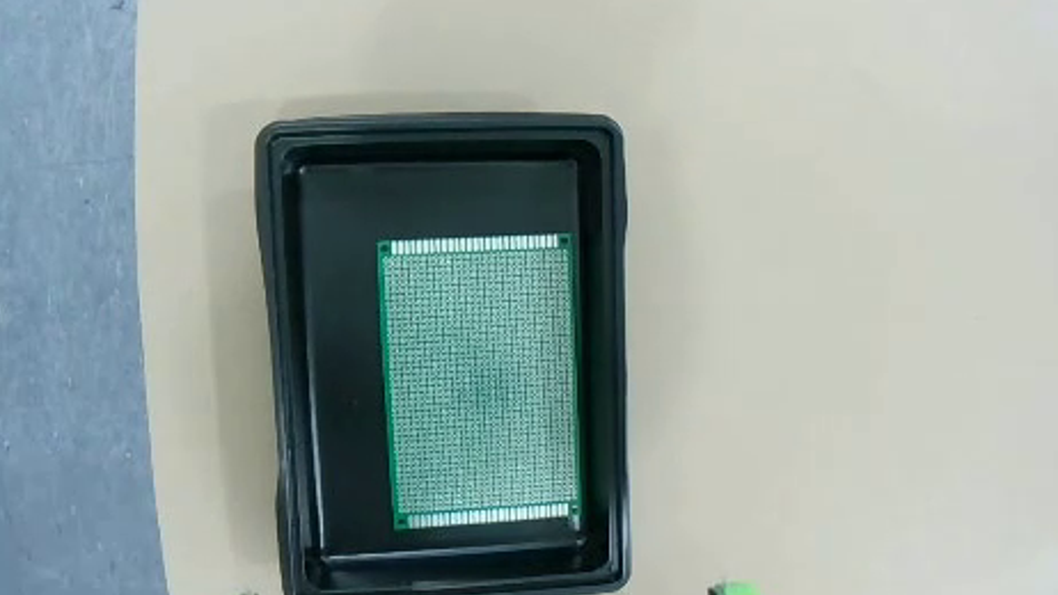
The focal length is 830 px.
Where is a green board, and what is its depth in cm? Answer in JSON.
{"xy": [477, 312], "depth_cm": 33.5}
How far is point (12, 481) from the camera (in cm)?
114.2
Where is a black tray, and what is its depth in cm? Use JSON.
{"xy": [344, 186], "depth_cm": 32.4}
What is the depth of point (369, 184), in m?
0.325
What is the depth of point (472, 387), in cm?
33.8
